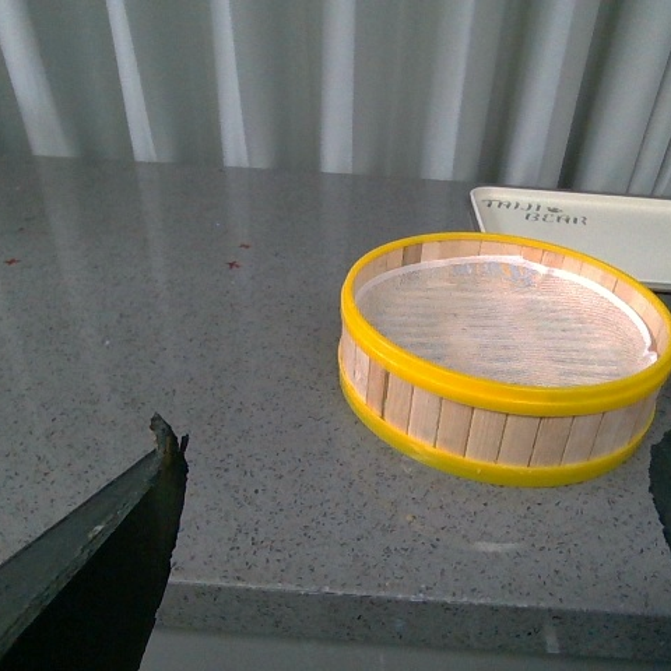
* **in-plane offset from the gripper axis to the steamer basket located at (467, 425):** 4.8 cm right; 11.9 cm down
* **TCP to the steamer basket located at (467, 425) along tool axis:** 16.1 cm
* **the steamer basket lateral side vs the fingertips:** Right
